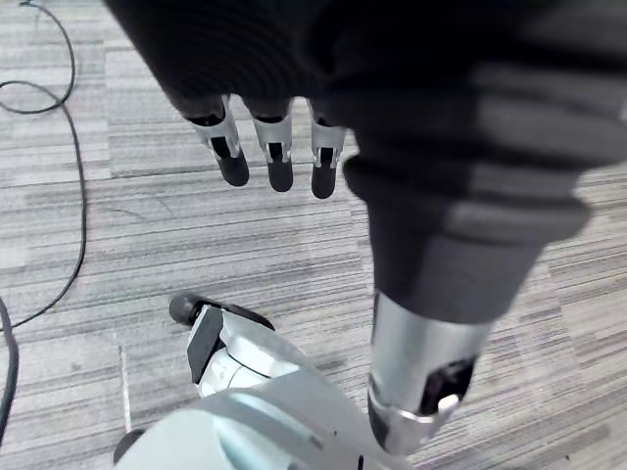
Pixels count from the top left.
(1) Which is closest to the camera between the spot at column 86, row 58 and the spot at column 520, row 333? Tell me briefly.
Solution: The closer one is the spot at column 86, row 58.
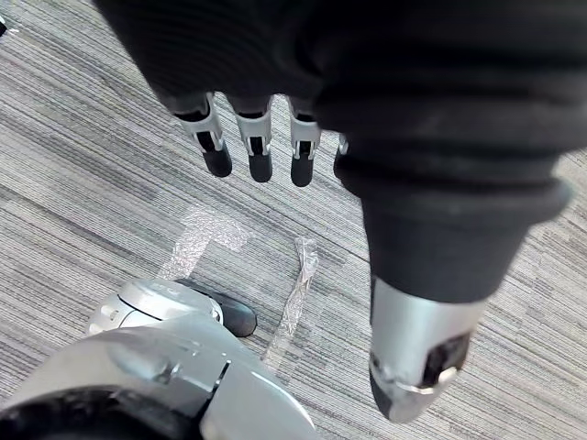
(2) Which is closest to the camera between the spot at column 559, row 90 and the spot at column 481, row 394? Tell me briefly.
Solution: The closer one is the spot at column 559, row 90.
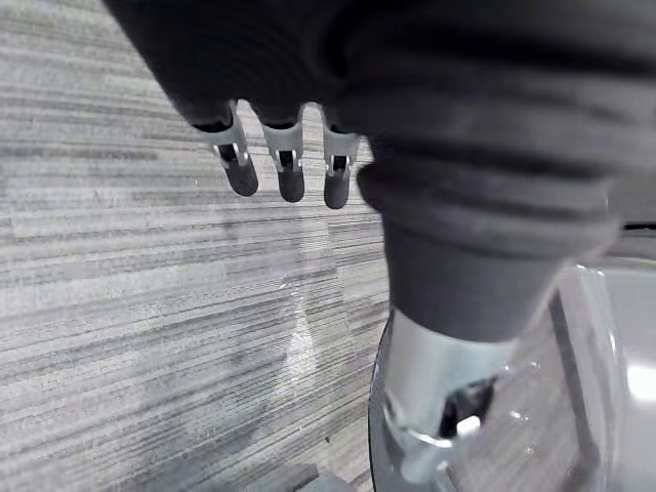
(3) Which is closest to the camera between the spot at column 168, row 55 and the spot at column 105, row 441? Tell me briefly.
Solution: The closer one is the spot at column 168, row 55.
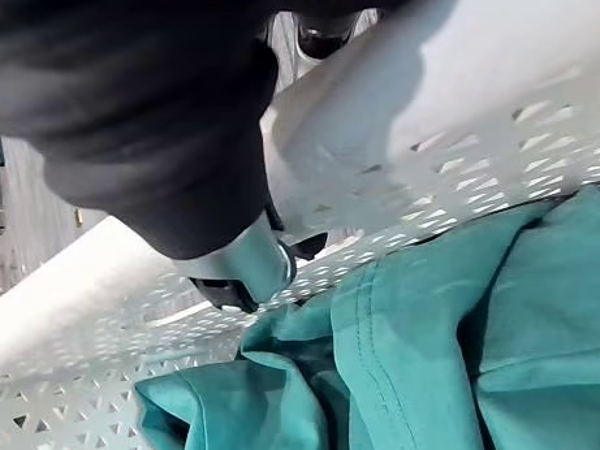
(4) Which is closest to the camera between the spot at column 393, row 53 and the spot at column 497, row 377? Tell me briefly.
Solution: The closer one is the spot at column 393, row 53.
